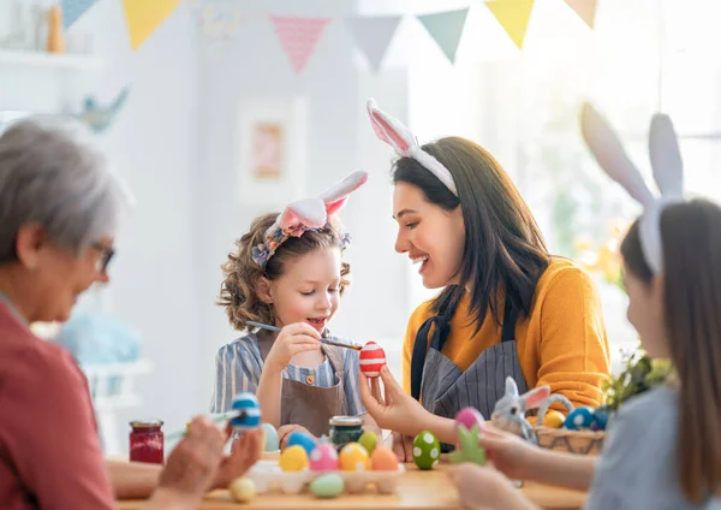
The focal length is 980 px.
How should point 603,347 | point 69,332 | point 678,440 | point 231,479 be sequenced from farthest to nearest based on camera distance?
point 69,332 → point 603,347 → point 231,479 → point 678,440

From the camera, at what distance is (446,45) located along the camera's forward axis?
3156 millimetres

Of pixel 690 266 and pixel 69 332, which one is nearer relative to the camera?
pixel 690 266

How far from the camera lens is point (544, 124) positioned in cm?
457

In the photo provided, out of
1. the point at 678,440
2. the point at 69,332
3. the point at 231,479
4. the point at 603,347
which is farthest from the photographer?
the point at 69,332

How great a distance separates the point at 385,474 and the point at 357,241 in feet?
9.21

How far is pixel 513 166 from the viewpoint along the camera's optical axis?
4562 mm

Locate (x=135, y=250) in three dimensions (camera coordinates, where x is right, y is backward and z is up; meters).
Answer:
(-1.06, -4.60, 0.02)

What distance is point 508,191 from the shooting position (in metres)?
2.21

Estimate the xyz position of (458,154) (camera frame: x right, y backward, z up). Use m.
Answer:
(0.22, -2.23, 0.23)

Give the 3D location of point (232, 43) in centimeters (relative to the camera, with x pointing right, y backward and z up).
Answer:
(-60, -459, 99)

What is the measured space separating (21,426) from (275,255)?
122 centimetres

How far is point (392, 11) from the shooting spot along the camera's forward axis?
436 centimetres

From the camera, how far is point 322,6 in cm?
439

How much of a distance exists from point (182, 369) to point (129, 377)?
42 centimetres

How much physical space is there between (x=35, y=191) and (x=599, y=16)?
142 inches

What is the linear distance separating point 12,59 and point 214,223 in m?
1.16

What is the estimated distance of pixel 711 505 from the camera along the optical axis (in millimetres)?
1170

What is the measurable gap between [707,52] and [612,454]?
11.2 feet

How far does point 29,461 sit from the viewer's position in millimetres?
1173

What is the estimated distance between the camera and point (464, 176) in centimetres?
221

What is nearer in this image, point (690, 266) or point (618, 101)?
point (690, 266)

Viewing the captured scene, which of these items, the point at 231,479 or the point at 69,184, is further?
the point at 231,479
